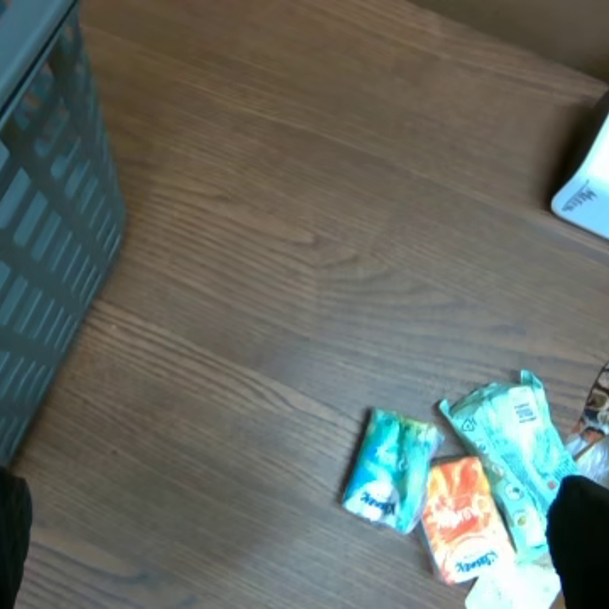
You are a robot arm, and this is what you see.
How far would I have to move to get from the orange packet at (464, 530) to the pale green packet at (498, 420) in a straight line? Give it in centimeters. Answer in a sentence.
My estimate is 8.2 centimeters.
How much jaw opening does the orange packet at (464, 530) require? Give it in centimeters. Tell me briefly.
Best guess: 5.2 centimeters.
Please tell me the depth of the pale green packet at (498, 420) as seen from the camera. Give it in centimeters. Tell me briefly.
Estimated at 40.2 centimeters.
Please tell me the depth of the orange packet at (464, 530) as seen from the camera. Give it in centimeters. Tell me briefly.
About 37.7 centimeters.
